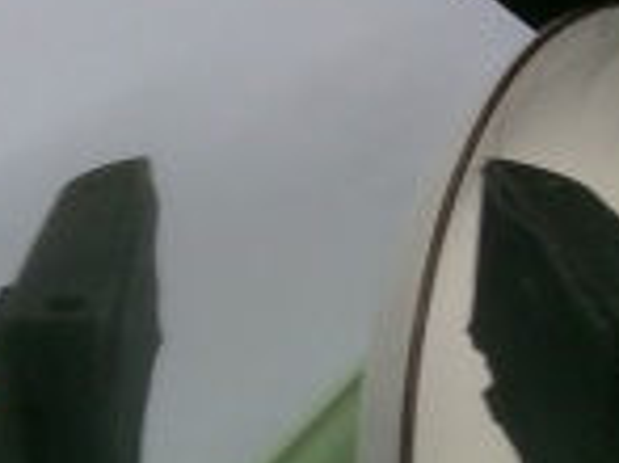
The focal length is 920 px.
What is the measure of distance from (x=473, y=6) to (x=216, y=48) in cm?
16.8

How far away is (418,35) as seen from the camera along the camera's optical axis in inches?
16.64

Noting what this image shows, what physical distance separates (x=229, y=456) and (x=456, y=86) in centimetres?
22.4

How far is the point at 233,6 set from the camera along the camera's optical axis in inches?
14.70

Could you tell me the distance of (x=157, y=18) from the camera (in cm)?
34.6

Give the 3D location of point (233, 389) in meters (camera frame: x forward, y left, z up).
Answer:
(0.258, 0.022, -0.044)

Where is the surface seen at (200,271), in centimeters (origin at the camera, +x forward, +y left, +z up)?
(27.8, 3.4, -1.2)

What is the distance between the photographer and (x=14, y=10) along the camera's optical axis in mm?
314

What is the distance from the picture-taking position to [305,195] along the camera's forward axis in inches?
12.65

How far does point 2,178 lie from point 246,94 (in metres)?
0.11

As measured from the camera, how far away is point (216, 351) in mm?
264

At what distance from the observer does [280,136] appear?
334 millimetres

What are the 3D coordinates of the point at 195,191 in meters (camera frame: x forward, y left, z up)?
(0.298, 0.038, 0.013)

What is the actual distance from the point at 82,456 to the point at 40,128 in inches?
9.00

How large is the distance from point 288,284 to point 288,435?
6.3 centimetres

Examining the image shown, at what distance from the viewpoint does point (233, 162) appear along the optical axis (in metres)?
0.32

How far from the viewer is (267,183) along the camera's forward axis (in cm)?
31.7
